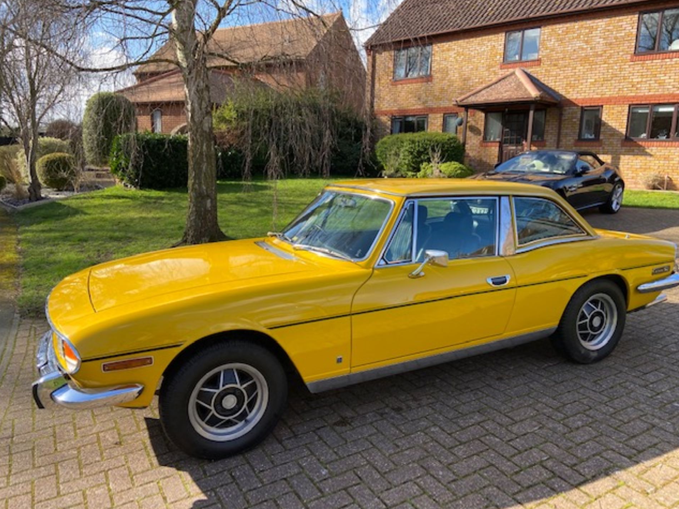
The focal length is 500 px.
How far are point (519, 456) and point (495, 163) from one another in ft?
61.4

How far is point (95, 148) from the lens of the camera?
65.2 feet

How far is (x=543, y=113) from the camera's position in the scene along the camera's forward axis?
19.1 meters

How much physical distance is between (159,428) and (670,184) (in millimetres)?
18576

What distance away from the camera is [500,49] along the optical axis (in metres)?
20.0

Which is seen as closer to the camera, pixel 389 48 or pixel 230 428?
pixel 230 428

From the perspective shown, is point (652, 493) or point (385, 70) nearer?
point (652, 493)

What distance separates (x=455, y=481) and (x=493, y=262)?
1565 millimetres

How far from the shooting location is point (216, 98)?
35.9 feet

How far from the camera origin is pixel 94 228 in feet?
31.7

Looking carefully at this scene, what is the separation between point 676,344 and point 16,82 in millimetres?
13944

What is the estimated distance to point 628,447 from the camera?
9.97 ft

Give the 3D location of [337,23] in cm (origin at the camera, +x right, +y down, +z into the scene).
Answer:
(-2, -300, 644)

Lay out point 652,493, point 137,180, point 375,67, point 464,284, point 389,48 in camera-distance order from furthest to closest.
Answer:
point 375,67 → point 137,180 → point 389,48 → point 464,284 → point 652,493

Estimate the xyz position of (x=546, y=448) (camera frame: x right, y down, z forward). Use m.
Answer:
(1.26, 1.18, 3.02)

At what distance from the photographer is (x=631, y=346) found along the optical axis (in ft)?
15.1

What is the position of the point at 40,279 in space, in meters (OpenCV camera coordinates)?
(-3.97, 0.33, 6.60)

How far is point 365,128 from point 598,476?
5874mm

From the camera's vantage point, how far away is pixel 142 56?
6.26 meters

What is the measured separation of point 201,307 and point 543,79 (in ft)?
64.8

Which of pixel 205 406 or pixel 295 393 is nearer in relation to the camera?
pixel 205 406

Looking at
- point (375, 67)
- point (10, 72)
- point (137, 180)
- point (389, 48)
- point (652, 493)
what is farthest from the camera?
point (375, 67)

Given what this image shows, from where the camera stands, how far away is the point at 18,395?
3.69 m
